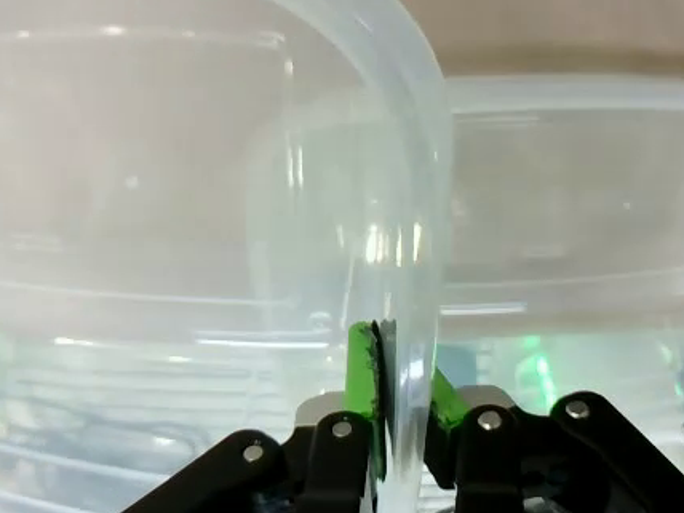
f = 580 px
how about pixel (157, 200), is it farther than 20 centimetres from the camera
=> Yes.
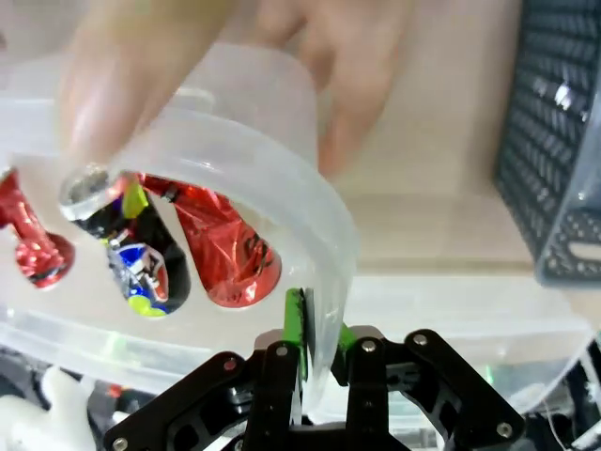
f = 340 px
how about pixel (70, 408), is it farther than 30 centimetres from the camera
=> Yes.
